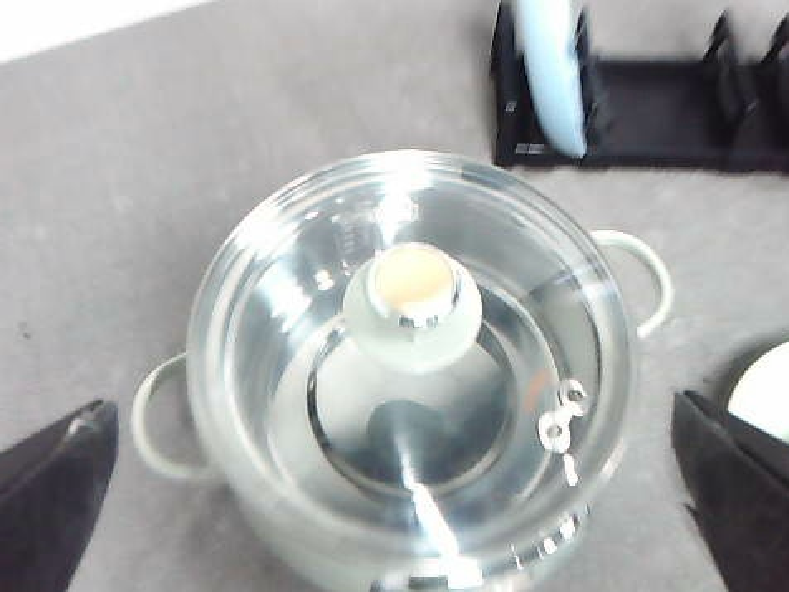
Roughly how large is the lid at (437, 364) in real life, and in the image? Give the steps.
Physical size ≈ 24.0 cm
Edges: (195, 308), (629, 409)
Apparent size = sqrt((629 - 195)^2 + (409 - 308)^2) = 446 px
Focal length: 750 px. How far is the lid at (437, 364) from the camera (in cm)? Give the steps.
Depth = focal length * physical size / apparent size = 750 * 24.0 / 446 = 40.4 cm
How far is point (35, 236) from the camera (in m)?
0.617
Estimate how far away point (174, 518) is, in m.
0.495
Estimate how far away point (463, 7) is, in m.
0.759
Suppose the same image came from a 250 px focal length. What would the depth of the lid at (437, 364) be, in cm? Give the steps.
Depth = focal length * physical size / apparent size = 250 * 24.0 / 446 = 13.5 cm
